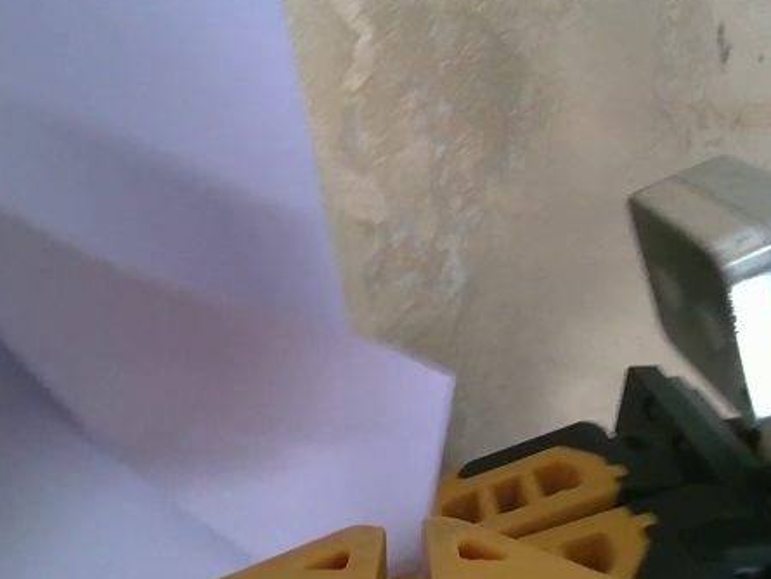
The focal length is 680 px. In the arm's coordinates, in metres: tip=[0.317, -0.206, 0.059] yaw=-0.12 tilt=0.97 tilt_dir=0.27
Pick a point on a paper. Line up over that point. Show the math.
Paper: pixel (78, 129)
Where the gripper would land: (195, 472)
Offset right in the image ≈ -0.019 m
Offset up in the image ≈ 0.058 m
Image right, in the arm's axes = (cos(yaw), sin(yaw)) = (cos(-0.12), sin(-0.12)) = (0.993, -0.120)
Image up, in the arm's axes = (-sin(yaw), cos(yaw)) = (0.120, 0.993)
Move = offset right * image right + offset up * image up = -0.019 * (0.993, -0.120) + 0.058 * (0.120, 0.993) = (-0.012, 0.060) m
Goal = tip + move = (0.317, -0.206) + (-0.012, 0.060) = (0.305, -0.146) m
Distance to move = sqrt((-0.012)^2 + 0.060^2) = 0.061 m
Lined up to begin with (within 0.02 m)? 0.061 >= 0.02, so no
